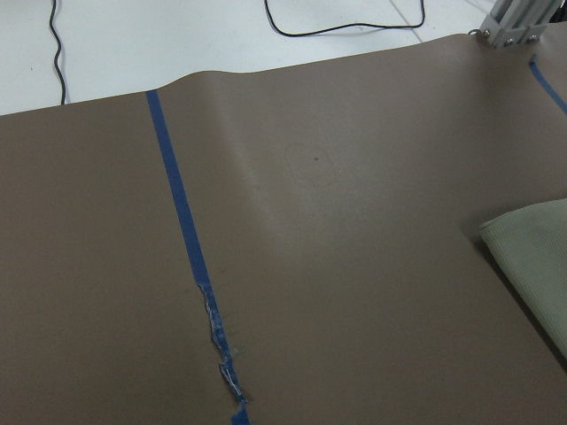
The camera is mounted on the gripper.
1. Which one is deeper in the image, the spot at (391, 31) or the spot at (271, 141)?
the spot at (391, 31)
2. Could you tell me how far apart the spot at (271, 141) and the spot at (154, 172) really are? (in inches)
4.1 inches
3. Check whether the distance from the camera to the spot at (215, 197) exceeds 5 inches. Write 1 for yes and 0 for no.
1
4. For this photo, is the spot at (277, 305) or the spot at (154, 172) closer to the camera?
the spot at (277, 305)
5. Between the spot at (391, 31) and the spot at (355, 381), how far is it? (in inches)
21.5 inches
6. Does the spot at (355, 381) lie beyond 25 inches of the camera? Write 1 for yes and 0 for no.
0
